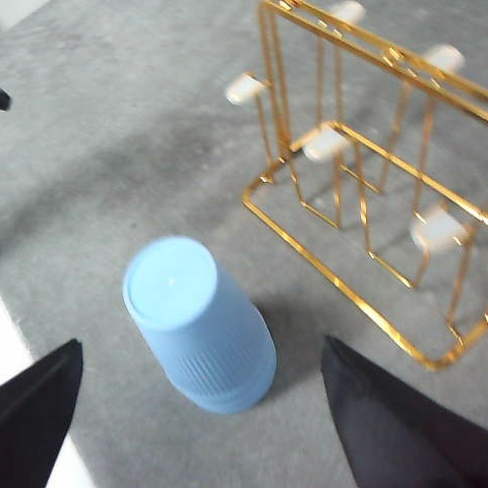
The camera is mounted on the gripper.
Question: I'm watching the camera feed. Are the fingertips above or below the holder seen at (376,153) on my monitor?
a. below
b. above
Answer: a

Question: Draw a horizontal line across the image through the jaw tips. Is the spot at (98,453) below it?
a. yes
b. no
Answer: a

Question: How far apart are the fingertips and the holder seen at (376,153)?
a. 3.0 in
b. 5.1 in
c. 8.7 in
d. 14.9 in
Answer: d

